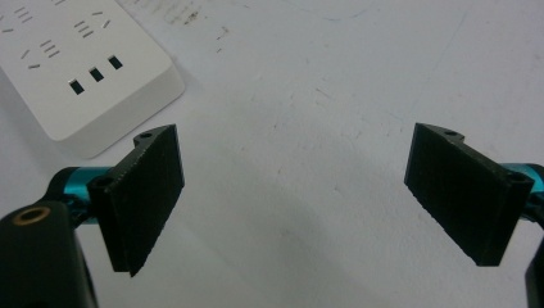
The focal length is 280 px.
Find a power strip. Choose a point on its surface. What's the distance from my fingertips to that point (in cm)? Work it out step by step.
Where the fingertips would meet: pixel (293, 169), depth ≈ 11.2 cm
Power strip: pixel (84, 69), depth ≈ 17.9 cm
Ahead = object depth − fingertip depth = 17.9 − 11.2 = 6.7 cm
Right of the fingertips ≈ -13.0 cm
Down from the fingertips ≈ -6.1 cm
Total distance = √(ahead² + right² + down²) = √(6.7² + (-13.0)² + (-6.1)²) = 15.8 cm
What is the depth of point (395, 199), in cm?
17.4
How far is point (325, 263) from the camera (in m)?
0.161
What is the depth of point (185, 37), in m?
0.226
